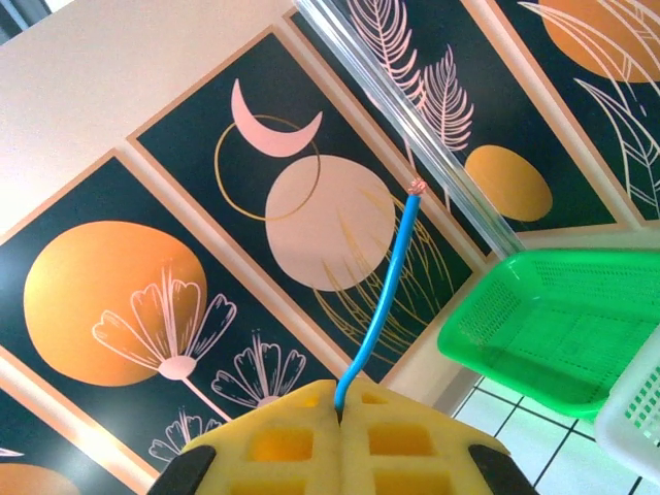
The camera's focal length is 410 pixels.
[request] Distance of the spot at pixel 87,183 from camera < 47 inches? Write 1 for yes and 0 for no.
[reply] 1
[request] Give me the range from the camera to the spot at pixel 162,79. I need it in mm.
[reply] 662 millimeters
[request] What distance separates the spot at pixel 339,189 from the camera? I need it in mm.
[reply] 764 millimeters
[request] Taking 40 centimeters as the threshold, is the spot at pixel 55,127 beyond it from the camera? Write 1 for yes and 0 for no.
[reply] 1
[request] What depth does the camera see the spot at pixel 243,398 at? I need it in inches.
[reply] 27.6 inches
